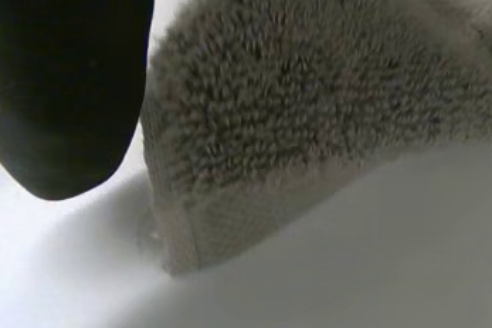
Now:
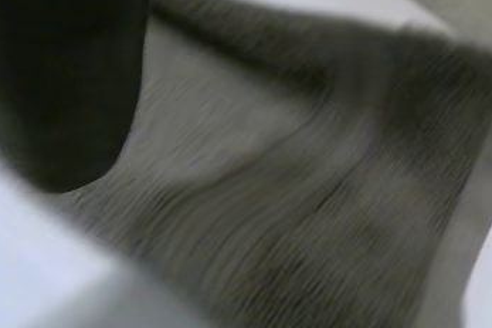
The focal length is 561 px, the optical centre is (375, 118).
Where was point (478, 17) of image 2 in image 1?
out of view
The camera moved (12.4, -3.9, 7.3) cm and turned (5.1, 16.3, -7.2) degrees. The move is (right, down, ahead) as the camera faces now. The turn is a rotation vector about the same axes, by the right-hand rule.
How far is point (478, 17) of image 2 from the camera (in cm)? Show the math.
Same point in image 1: out of view, so can't triangulate
Depth by eye ≈ 64.4 cm
